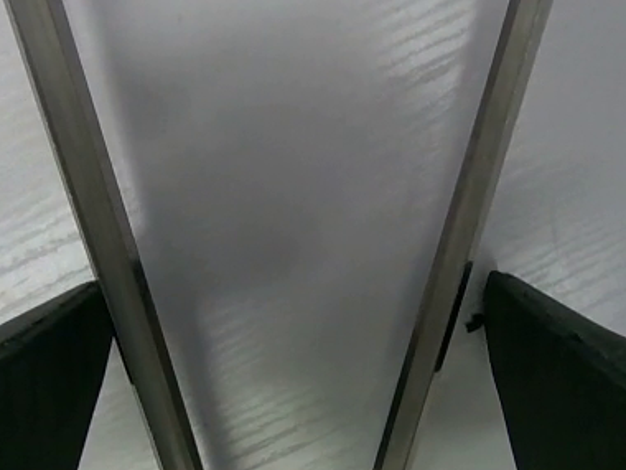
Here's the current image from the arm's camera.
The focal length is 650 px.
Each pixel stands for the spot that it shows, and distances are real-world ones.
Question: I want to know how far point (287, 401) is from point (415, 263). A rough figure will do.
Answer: 5 cm

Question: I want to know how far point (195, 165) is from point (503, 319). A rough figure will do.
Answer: 7 cm

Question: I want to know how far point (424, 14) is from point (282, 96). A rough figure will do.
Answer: 4 cm

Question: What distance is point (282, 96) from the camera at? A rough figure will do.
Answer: 14 cm

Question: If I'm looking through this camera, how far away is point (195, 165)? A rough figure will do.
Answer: 15 cm

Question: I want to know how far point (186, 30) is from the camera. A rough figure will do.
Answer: 14 cm

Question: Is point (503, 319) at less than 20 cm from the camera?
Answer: Yes

